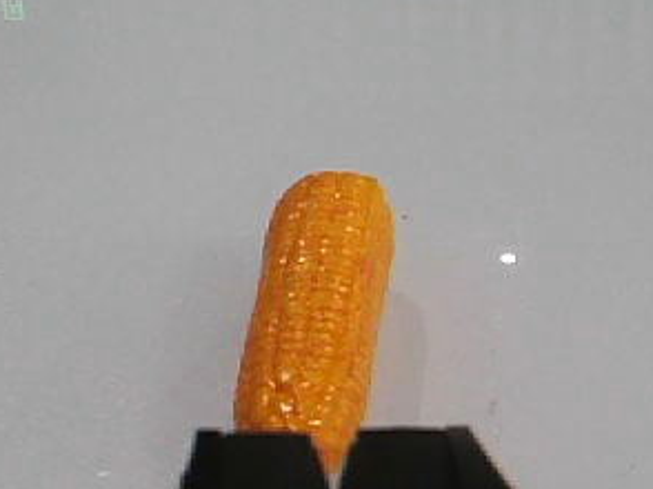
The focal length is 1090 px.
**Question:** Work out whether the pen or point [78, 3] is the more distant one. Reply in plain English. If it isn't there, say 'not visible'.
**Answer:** not visible

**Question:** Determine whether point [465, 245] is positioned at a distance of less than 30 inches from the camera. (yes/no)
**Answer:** Yes.

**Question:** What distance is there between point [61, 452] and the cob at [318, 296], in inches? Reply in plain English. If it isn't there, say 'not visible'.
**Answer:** Roughly 3.7 inches.

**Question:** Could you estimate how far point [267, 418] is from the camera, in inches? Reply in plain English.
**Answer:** Looks like 12.0 inches.

